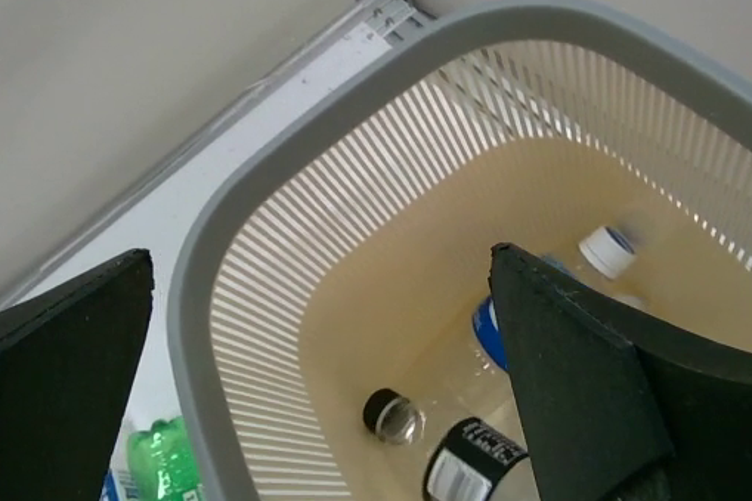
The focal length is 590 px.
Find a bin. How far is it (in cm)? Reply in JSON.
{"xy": [534, 120], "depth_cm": 33.3}
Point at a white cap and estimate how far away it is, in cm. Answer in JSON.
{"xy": [606, 249], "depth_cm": 36.9}
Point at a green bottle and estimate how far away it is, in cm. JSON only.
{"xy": [163, 463], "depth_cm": 51.7}
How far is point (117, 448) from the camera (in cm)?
56.4
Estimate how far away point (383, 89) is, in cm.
29.5
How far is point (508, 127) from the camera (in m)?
0.339
